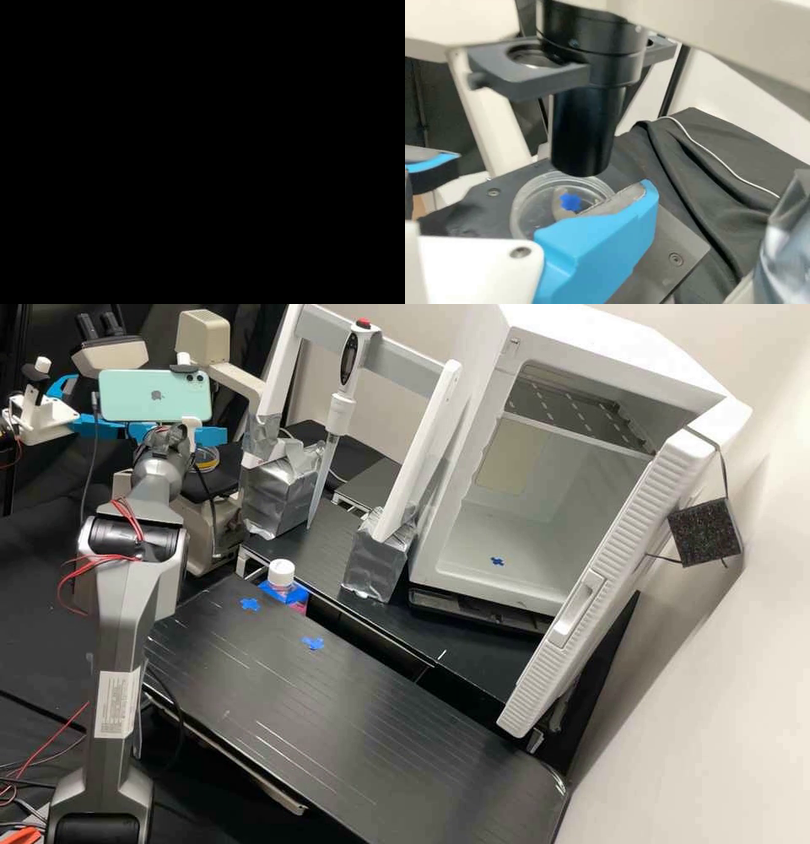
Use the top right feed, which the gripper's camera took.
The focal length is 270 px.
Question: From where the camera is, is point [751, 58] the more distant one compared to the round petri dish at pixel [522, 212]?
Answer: no

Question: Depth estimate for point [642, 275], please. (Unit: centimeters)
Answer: 23.0 cm

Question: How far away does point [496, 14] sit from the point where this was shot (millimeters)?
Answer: 319 mm

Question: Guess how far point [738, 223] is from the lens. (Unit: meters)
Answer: 0.550 m

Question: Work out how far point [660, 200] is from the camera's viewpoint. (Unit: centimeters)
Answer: 56.1 cm

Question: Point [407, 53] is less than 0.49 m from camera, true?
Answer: yes

